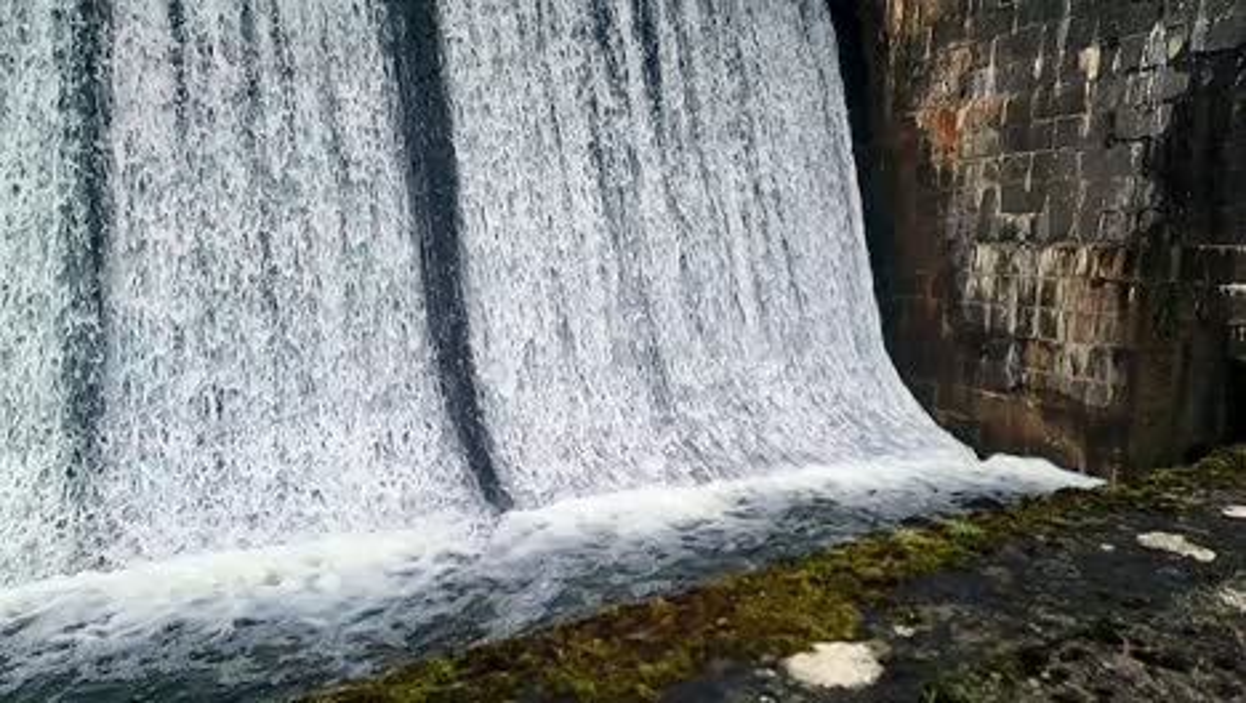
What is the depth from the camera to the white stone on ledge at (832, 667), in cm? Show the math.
Opposite edges: (781, 665), (882, 665)
Actual span across the line of sight ≈ 16.8 cm
Span in the image = 882 − 781 = 101 px
Focal length ≈ 970 px
Depth = focal length × actual span / span in the image = 970 × 16.8 / 101 = 161.3 cm
